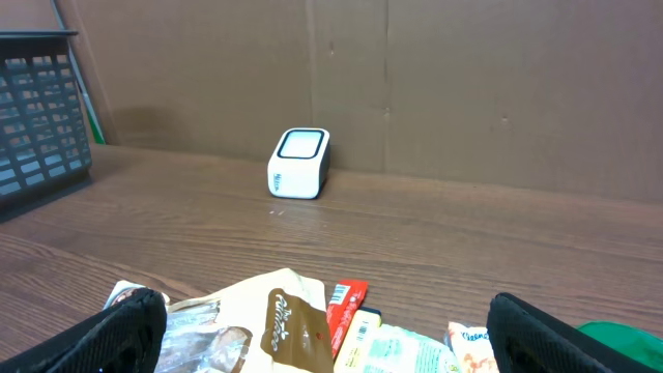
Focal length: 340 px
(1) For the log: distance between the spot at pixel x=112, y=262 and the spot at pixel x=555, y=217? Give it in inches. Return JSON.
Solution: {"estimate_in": 23.8}
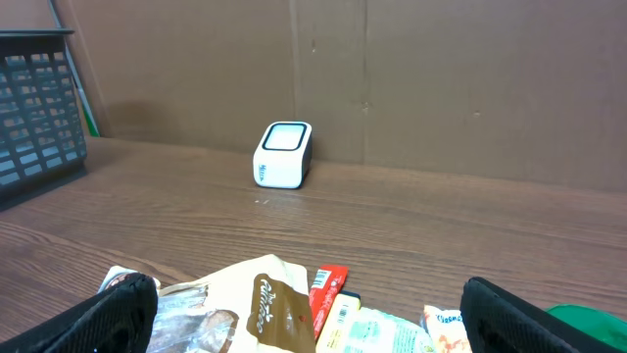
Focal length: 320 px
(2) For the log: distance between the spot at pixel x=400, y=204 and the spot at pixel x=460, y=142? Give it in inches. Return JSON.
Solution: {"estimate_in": 6.9}
